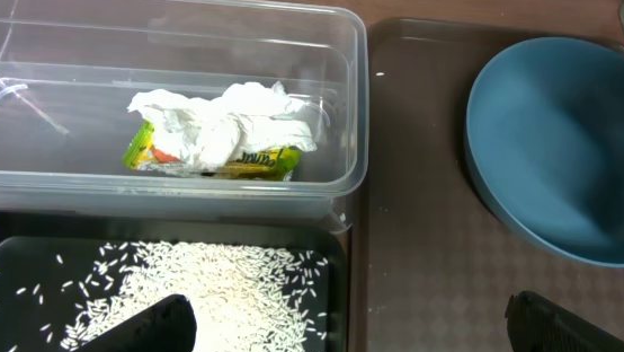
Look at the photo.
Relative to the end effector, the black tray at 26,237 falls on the left.
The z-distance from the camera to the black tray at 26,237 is twenty-seven centimetres.
